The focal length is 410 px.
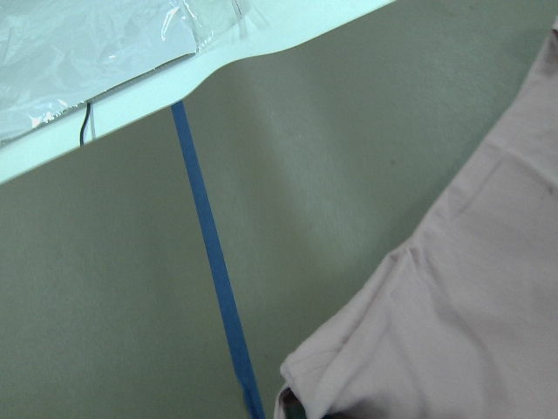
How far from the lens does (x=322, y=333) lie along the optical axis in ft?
0.693

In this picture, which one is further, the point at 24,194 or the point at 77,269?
the point at 24,194

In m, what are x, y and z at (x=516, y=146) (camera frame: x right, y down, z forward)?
(0.134, -0.037, 0.229)

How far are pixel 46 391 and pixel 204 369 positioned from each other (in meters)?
0.105

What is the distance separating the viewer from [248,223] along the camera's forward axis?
0.255 meters

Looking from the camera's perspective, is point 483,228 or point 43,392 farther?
point 43,392

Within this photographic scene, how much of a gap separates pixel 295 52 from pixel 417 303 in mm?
201

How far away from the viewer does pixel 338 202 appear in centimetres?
24.4

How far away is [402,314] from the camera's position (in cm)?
20.7

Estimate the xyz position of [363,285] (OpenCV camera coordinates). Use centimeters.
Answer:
(4.5, 4.0, 22.1)

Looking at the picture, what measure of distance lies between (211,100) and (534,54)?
217 mm

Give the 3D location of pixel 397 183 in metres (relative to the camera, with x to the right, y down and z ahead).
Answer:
(0.069, -0.017, 0.239)

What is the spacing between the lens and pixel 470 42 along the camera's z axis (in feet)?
0.870

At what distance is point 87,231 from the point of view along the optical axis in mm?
288

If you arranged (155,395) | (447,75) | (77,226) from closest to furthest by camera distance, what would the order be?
(155,395)
(447,75)
(77,226)

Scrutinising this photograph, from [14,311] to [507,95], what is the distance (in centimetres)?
35.0

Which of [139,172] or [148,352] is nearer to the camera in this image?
[148,352]

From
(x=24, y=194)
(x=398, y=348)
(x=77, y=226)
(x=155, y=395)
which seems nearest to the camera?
(x=398, y=348)

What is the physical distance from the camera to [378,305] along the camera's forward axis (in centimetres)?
21.3

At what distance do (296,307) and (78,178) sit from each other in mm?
201

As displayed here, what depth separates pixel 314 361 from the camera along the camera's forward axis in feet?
0.659

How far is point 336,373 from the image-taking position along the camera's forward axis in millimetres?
197

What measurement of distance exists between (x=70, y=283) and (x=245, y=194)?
134 millimetres
